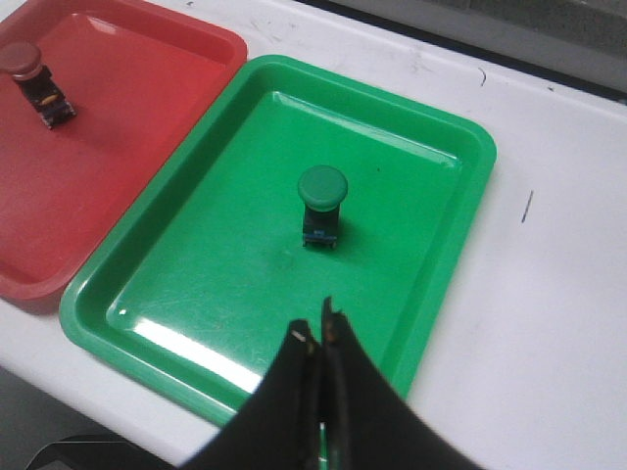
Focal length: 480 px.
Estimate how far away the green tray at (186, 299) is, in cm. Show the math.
Physical size ≈ 25.7 cm
Edges: (140, 196), (438, 307)
Size in the image = √((438 - 140)² + (307 - 196)²) = 318 px
Distance = focal length × physical size / size in the image = 480 × 25.7 / 318 = 38.8 cm
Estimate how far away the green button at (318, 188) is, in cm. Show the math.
Physical size ≈ 3.6 cm
Edges: (298, 188), (347, 188)
Size in the image = 347 - 298 = 49 px
Distance = focal length × physical size / size in the image = 480 × 3.6 / 49 = 35.3 cm
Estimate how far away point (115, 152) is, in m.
0.46
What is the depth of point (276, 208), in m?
0.44
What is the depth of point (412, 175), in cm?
45.7
